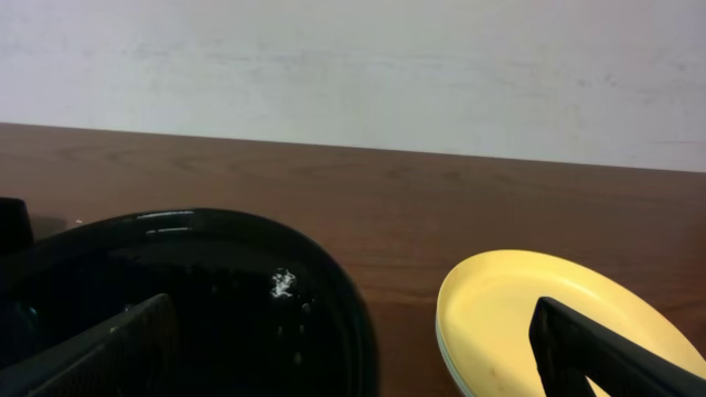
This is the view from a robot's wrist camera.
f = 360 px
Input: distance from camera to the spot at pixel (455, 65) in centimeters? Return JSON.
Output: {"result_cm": 54.3}
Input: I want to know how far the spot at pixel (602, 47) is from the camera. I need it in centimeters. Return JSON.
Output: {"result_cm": 52.0}
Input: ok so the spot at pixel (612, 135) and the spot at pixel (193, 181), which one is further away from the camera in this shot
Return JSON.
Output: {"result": "spot at pixel (612, 135)"}
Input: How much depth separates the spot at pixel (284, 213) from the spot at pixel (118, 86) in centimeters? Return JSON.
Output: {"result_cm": 15.5}
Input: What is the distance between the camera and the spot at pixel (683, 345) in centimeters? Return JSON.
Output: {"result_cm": 25.8}
